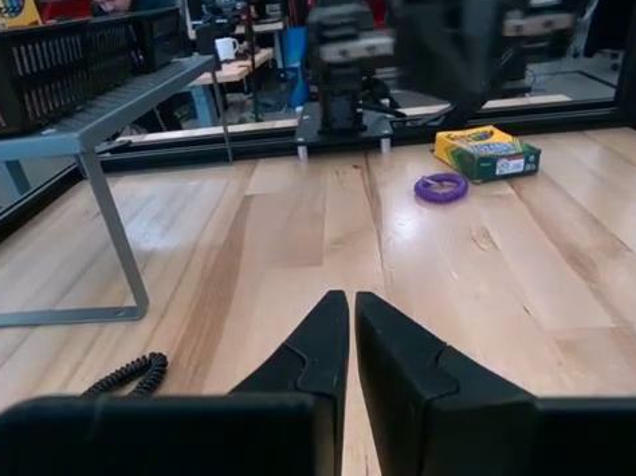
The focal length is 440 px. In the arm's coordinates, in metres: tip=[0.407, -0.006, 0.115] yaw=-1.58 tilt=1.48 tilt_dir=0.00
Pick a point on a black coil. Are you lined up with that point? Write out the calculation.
Black coil: at (149, 366)
Where the gripper would land if it went straight down: below the picture
Error right in the picture ≈ -0.124 m
Error up in the picture ≈ 0.114 m
Picture right, in the arm's axes = (cos(yaw), sin(yaw)) = (cos(-1.58), sin(-1.58)) = (-0.009, -1.000)
Picture up, in the arm's axes = (-sin(yaw), cos(yaw)) = (1.000, -0.009)
Move = error right × picture right + error up × picture up = -0.124 × (-0.009, -1.000) + 0.114 × (1.000, -0.009) = (0.115, 0.123) m
Goal = tip + move = (0.407, -0.006) + (0.115, 0.123) = (0.522, 0.117) m
Distance to move = √(0.115² + 0.123²) = 0.168 m
Lined up (within 0.02 m)? 0.168 ≥ 0.02, so no
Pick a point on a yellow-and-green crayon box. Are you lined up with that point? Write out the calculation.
Yellow-and-green crayon box: at (483, 152)
Where the gripper would land if it went straight down: below the picture
Error right in the picture ≈ 0.159 m
Error up in the picture ≈ 0.350 m
Picture right, in the arm's axes = (cos(yaw), sin(yaw)) = (cos(-1.58), sin(-1.58)) = (-0.009, -1.000)
Picture up, in the arm's axes = (-sin(yaw), cos(yaw)) = (1.000, -0.009)
Move = error right × picture right + error up × picture up = 0.159 × (-0.009, -1.000) + 0.350 × (1.000, -0.009) = (0.349, -0.162) m
Goal = tip + move = (0.407, -0.006) + (0.349, -0.162) = (0.756, -0.168) m
Distance to move = √(0.349² + (-0.162)²) = 0.385 m
Lined up (within 0.02 m)? 0.385 ≥ 0.02, so no
